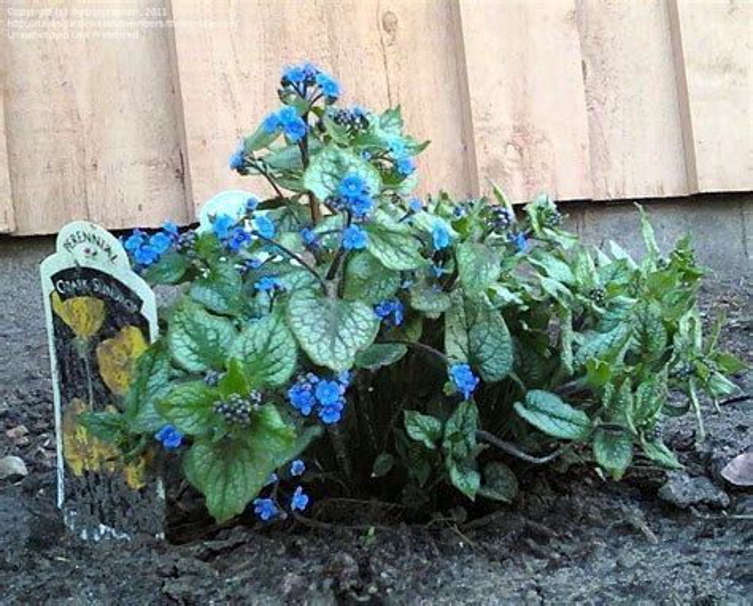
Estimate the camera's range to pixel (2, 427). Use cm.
about 96.4 cm
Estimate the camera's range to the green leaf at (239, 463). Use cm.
about 64.5 cm
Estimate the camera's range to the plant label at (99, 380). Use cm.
about 78.4 cm
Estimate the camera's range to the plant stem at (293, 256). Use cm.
about 70.6 cm
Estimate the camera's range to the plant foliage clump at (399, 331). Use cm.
about 73.2 cm
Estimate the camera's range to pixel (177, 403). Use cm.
about 64.4 cm
